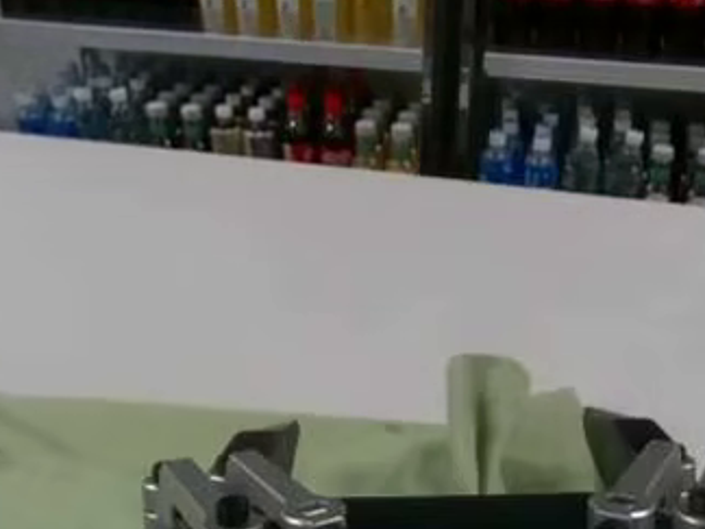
(1) I wonder if the surface at (523,266) is further away from the camera than the surface at (442,384). Answer yes or no.
Solution: Yes
(2) Is the shirt near (490,412) more remote from the camera than the surface at (131,1)? Answer yes or no.
Solution: No
(3) From the camera, how far is the surface at (320,368)?
Solution: 40.5 cm
(4) does the surface at (107,523) sit further than 40 cm away from the lens
Answer yes or no.
Solution: No
(5) Taking depth into account, what's the distance between the surface at (703,103) and the shirt near (490,412)?
Solution: 128.5 cm
(6) Tell me if the surface at (566,90) is beyond 300 cm from the camera. Answer yes or no.
Solution: No
